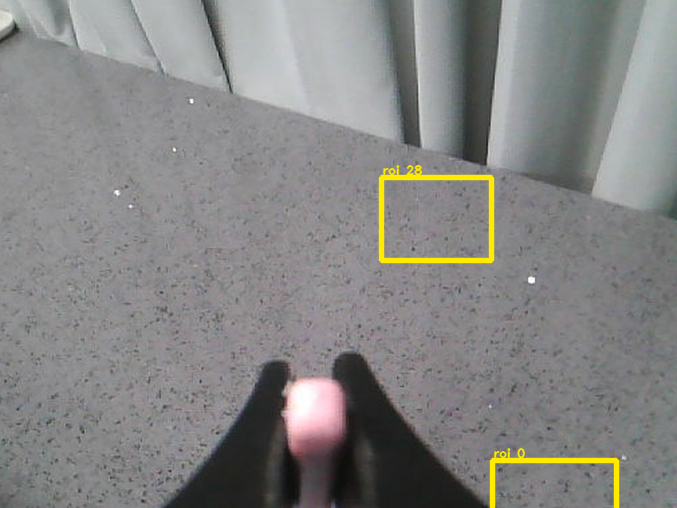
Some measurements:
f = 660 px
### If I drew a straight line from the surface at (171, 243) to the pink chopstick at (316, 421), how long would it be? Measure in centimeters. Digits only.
45.0

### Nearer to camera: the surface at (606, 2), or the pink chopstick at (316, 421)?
pink chopstick at (316, 421)

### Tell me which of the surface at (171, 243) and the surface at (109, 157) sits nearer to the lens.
surface at (171, 243)

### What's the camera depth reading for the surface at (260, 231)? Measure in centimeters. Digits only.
52.0

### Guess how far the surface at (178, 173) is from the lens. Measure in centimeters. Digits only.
58.0

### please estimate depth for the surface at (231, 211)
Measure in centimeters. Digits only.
54.0

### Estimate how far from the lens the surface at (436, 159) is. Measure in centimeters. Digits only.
56.2

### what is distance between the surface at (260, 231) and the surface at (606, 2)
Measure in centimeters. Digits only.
29.4

